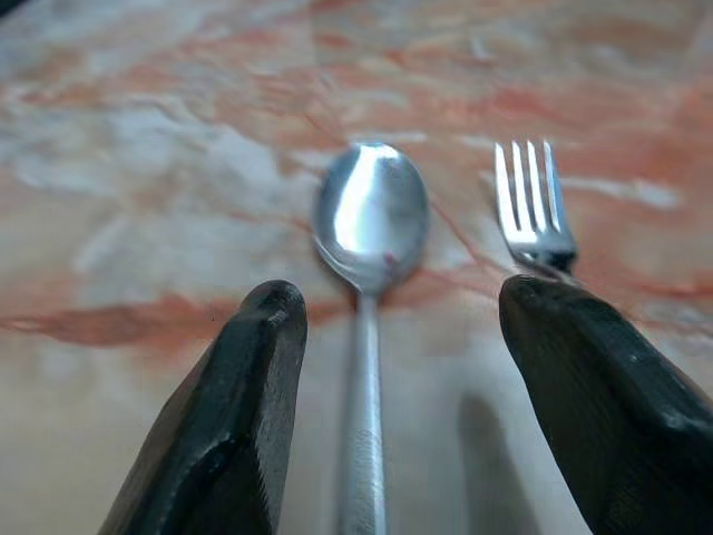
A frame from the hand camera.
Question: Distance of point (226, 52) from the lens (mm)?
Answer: 277

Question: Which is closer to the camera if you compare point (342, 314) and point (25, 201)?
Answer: point (342, 314)

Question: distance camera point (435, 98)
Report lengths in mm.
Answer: 226

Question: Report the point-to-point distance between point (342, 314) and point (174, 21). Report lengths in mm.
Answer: 291

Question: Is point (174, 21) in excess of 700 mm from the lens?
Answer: no

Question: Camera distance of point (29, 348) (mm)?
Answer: 130

